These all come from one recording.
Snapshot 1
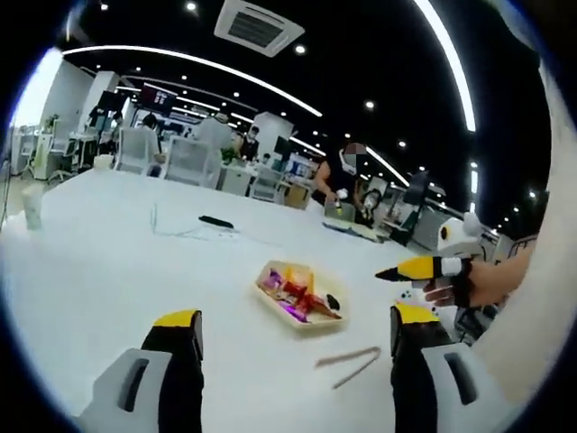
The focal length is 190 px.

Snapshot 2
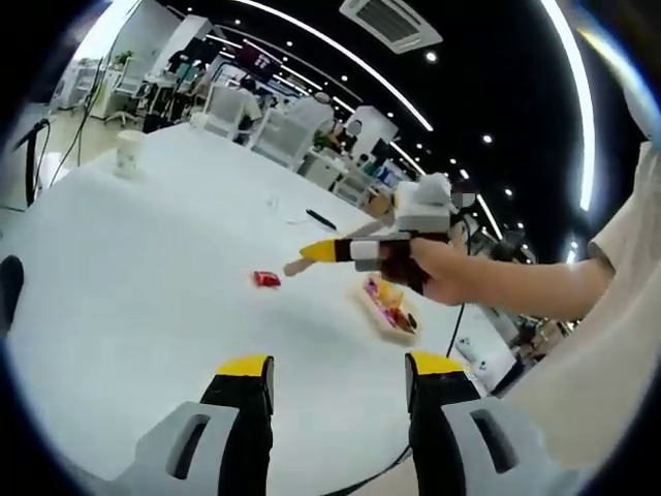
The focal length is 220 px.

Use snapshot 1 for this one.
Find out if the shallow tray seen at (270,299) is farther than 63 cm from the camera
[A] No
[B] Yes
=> [A]
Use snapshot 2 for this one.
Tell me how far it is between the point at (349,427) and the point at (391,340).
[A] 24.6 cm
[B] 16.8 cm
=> [A]
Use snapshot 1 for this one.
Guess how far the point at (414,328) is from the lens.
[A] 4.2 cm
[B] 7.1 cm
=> [B]
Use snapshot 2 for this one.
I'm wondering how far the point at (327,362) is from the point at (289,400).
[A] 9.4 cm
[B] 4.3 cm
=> [A]
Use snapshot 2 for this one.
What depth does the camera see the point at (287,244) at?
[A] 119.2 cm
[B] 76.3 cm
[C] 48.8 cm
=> [C]
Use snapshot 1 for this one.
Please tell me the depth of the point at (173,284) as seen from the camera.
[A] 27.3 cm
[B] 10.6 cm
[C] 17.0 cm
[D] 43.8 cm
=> [A]
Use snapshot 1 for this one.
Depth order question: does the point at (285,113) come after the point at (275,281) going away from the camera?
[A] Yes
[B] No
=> [A]
